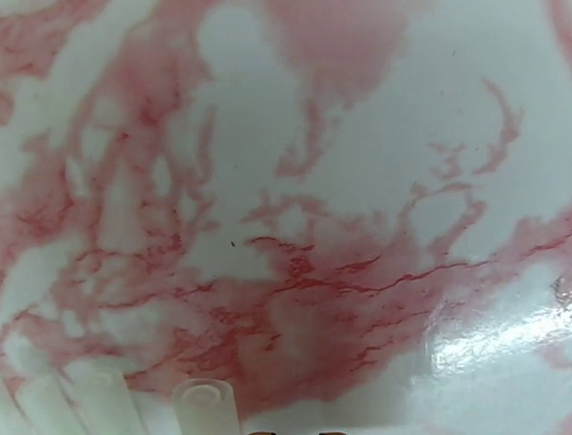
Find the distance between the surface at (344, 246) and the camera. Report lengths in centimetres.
8.3 cm

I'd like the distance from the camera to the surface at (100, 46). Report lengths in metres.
0.080 m

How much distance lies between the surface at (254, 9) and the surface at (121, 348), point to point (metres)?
0.087 m

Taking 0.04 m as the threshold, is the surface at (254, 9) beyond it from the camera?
yep

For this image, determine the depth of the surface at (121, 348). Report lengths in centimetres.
9.7 cm

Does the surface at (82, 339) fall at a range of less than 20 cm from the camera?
yep

